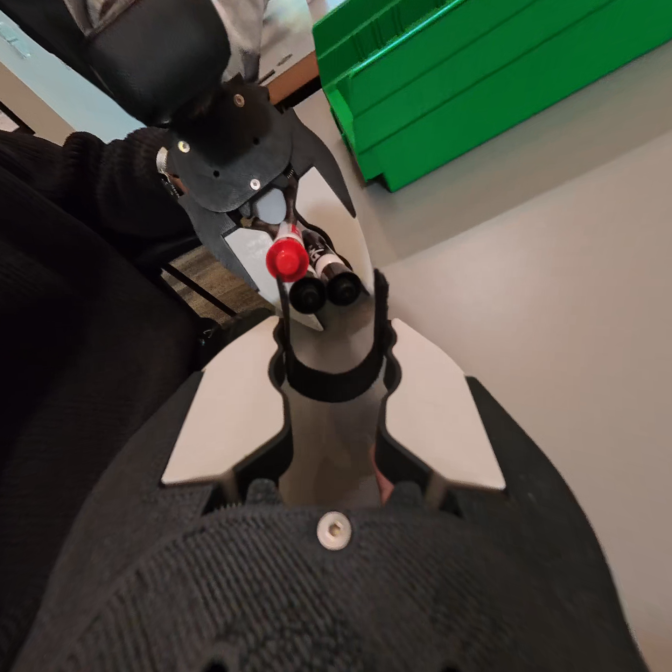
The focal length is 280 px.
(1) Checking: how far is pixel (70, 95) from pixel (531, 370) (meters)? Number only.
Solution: 4.480
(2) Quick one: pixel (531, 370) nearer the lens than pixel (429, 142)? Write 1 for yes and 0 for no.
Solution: 1
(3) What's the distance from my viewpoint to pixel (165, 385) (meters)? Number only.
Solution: 0.260
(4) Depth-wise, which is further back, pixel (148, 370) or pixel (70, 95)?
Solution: pixel (70, 95)
